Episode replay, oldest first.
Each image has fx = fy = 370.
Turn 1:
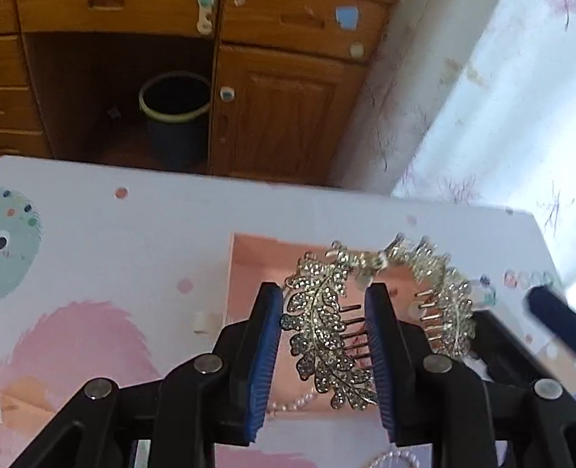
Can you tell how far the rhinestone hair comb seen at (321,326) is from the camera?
12.8 centimetres.
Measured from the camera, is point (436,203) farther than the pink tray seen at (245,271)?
Yep.
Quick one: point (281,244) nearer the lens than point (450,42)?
Yep.
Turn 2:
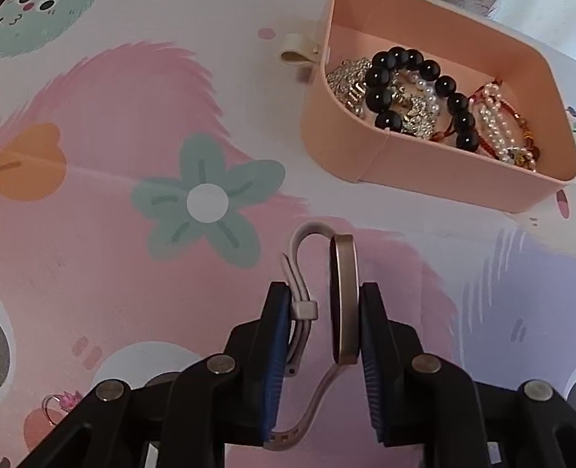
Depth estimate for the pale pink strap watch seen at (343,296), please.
11.3 centimetres.
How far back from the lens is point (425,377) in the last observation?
7.4 centimetres.
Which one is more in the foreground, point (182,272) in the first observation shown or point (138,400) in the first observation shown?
Point (138,400) in the first observation shown.
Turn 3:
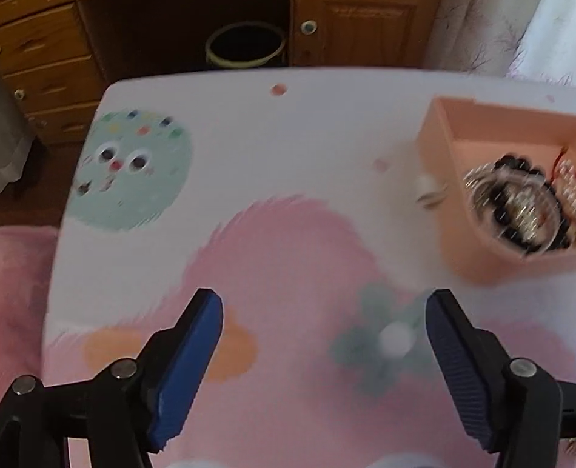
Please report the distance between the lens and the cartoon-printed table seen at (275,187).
26.7 centimetres.
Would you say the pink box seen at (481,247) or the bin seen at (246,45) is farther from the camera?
The bin.
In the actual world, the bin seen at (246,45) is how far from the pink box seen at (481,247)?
104.5 centimetres.
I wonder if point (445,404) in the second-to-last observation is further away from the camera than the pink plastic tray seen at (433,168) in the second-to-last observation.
Nope.
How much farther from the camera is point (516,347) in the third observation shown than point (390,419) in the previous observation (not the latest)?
13.7 centimetres.
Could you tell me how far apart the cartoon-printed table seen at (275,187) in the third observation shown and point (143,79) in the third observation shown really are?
18.6 centimetres.
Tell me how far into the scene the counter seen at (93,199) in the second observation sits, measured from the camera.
17.7 centimetres.
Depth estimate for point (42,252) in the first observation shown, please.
28.5 centimetres.
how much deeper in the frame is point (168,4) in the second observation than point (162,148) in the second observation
3.7 centimetres.
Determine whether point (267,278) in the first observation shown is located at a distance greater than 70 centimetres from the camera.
Nope.
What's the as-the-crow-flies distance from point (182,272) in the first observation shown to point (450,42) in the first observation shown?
50.0 centimetres.
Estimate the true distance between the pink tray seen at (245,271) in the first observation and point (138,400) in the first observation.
23.9 centimetres.
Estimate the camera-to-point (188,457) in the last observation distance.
18.6 centimetres.
